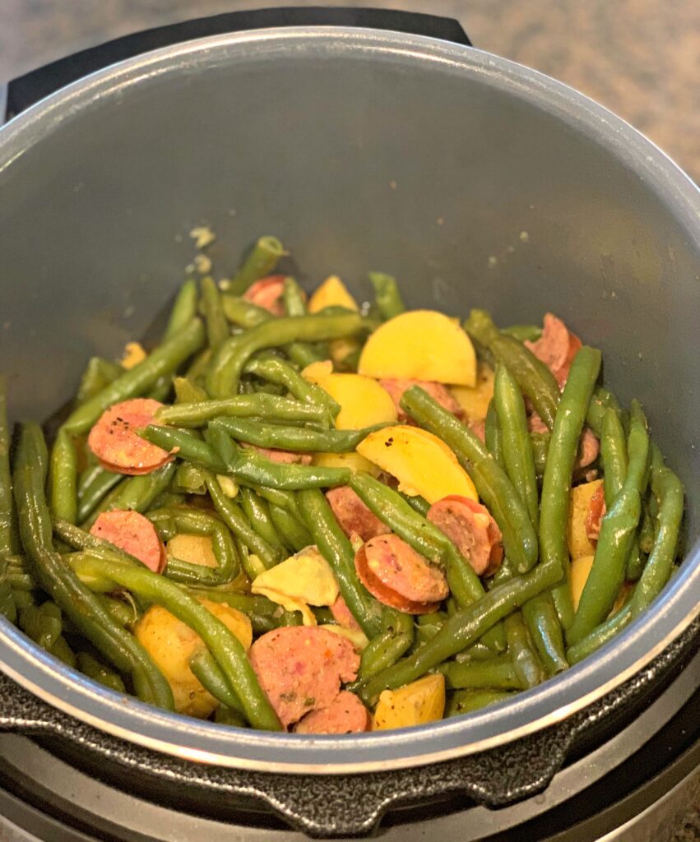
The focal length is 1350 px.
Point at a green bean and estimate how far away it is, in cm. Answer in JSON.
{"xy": [563, 471], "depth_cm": 45.9}
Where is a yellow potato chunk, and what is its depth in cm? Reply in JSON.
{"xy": [420, 349], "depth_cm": 51.6}
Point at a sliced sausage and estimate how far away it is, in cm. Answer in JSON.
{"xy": [303, 668], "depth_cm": 42.8}
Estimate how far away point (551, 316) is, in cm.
51.5
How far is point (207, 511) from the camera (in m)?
0.484
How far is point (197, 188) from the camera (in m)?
0.533
